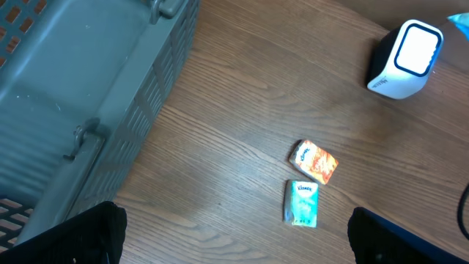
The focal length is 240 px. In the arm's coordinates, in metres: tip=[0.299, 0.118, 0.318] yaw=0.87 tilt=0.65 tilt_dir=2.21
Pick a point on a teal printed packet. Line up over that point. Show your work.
Teal printed packet: pixel (302, 191)
Going straight down, the gripper lands at: (201, 185)
Error right in the picture ≈ 0.173 m
Error up in the picture ≈ -0.008 m
Picture right, in the arm's axes = (cos(yaw), sin(yaw)) = (cos(0.87), sin(0.87)) = (0.645, 0.764)
Picture up, in the arm's axes = (-sin(yaw), cos(yaw)) = (-0.764, 0.645)
Move = error right × picture right + error up × picture up = 0.173 × (0.645, 0.764) + (-0.008) × (-0.764, 0.645) = (0.118, 0.127) m
Goal = tip + move = (0.299, 0.118) + (0.118, 0.127) = (0.417, 0.245) m
Distance to move = √(0.118² + 0.127²) = 0.173 m
Already lined up (within 0.02 m)? 0.173 ≥ 0.02, so no
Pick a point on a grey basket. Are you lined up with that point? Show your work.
Grey basket: pixel (93, 52)
Going straight down, the gripper lands at: (201, 185)
Error right in the picture ≈ -0.189 m
Error up in the picture ≈ 0.215 m
Picture right, in the arm's axes = (cos(yaw), sin(yaw)) = (cos(0.87), sin(0.87)) = (0.645, 0.764)
Picture up, in the arm's axes = (-sin(yaw), cos(yaw)) = (-0.764, 0.645)
Move = error right × picture right + error up × picture up = -0.189 × (0.645, 0.764) + 0.215 × (-0.764, 0.645) = (-0.286, -0.006) m
Goal = tip + move = (0.299, 0.118) + (-0.286, -0.006) = (0.013, 0.112) m
Distance to move = √((-0.286)² + (-0.006)²) = 0.286 m
Lined up (within 0.02 m)? 0.286 ≥ 0.02, so no
